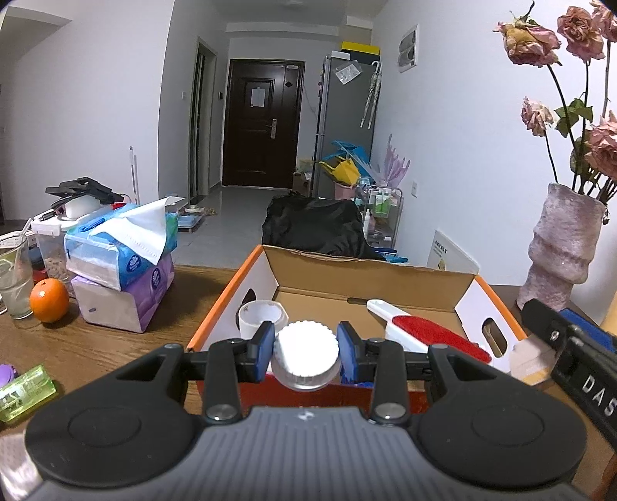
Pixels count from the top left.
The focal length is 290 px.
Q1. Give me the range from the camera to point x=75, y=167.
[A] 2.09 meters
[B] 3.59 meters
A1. [A]

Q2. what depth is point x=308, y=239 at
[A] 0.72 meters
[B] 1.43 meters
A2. [B]

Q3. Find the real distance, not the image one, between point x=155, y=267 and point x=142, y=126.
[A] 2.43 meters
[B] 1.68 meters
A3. [A]

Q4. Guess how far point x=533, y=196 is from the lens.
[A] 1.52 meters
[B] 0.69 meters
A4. [B]

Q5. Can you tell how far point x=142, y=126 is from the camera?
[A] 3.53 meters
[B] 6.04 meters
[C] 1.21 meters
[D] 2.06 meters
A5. [D]

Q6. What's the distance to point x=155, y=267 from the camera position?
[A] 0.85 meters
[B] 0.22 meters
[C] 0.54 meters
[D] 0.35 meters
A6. [D]

